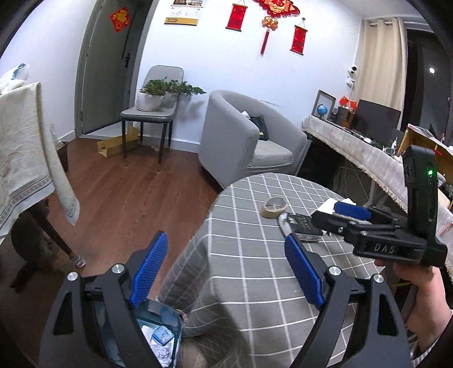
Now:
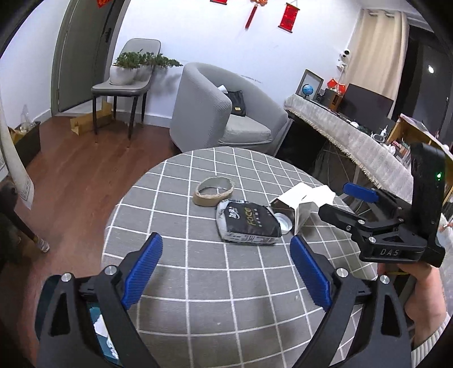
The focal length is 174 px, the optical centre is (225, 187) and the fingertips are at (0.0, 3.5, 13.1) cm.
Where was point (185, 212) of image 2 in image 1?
[258, 222]
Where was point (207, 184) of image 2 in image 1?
[268, 203]
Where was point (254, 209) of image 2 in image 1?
[303, 218]
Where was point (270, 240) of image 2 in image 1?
[316, 238]
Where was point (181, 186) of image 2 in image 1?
[249, 205]
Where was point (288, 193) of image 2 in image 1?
[321, 207]
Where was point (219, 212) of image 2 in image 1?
[282, 221]
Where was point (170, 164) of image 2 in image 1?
[236, 188]
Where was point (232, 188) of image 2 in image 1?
[286, 205]
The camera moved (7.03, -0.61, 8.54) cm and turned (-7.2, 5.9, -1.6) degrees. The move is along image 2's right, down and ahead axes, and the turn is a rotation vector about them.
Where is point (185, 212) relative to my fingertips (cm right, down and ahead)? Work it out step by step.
In image 1: (258, 222)
Lens distortion: small
Corrected for the turn = (258, 222) rotated by (7.2, -5.9, 1.6) degrees = (239, 200)
Parallax in x = 239 - 185 = 54 px
Pixels from centre = 239 - 225 = 14 px
Depth = (focal length * move right - pixels from centre * move ahead) / parallax = (174 * 7.03 - 14 * 8.54) / 54 = (1223.22 - 119.56) / 54 = 1103.66 / 54 = 20.4 cm
Right of the camera = (x - centre x) * depth / focal length = (185 - 225) * 20.4 / 174 = -4.7 cm
Down from the camera = (y - centre y) * depth / focal length = (212 - 187) * 20.4 / 174 = 2.9 cm
From the fingertips = (right, down, depth) - fingertips = (-4.7, 2.9, 20.4) - (0.0, 3.5, 13.1) = (-4.7, -0.6, 7.3) cm
Is that point where the fingertips would close? no
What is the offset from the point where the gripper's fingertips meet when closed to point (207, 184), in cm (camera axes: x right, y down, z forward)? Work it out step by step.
In image 1: (268, 203)
Lens distortion: small
Corrected for the turn = (268, 203) rotated by (7.2, -5.9, 1.6) degrees = (249, 182)
Parallax in x = 249 - 207 = 42 px
Pixels from centre = 249 - 225 = 24 px
Depth = (focal length * move right - pixels from centre * move ahead) / parallax = (174 * 7.03 - 24 * 8.54) / 42 = (1223.22 - 204.96) / 42 = 1018.26 / 42 = 24.2 cm
Right of the camera = (x - centre x) * depth / focal length = (207 - 225) * 24.2 / 174 = -2.5 cm
Down from the camera = (y - centre y) * depth / focal length = (184 - 187) * 24.2 / 174 = -0.4 cm
From the fingertips = (right, down, depth) - fingertips = (-2.5, -0.4, 24.2) - (0.0, 3.5, 13.1) = (-2.5, -3.9, 11.1) cm
Is that point where the fingertips would close? no
